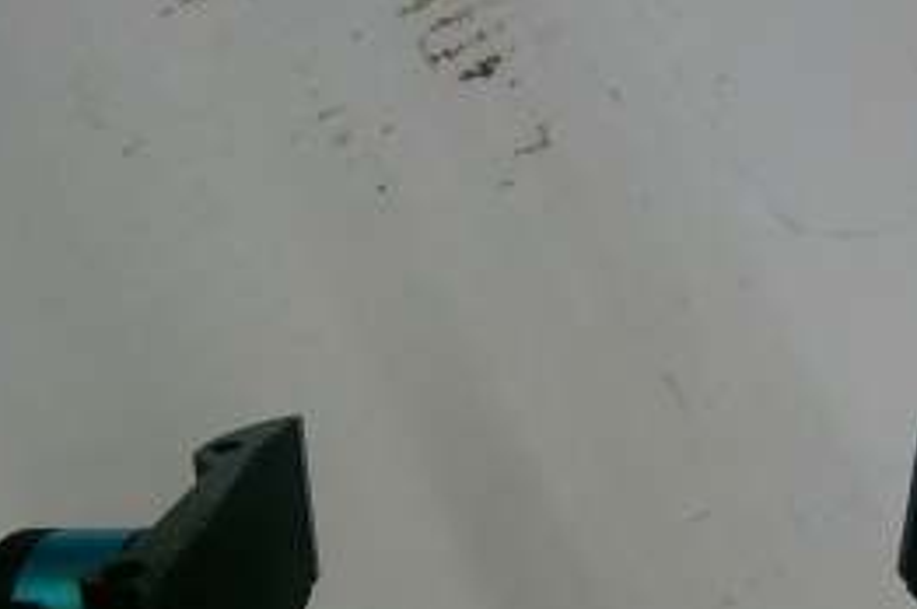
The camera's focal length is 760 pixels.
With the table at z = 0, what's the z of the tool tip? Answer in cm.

about 12.6 centimetres

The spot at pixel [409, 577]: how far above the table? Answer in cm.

about 0.0 centimetres

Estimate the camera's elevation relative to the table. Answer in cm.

about 23.7 centimetres

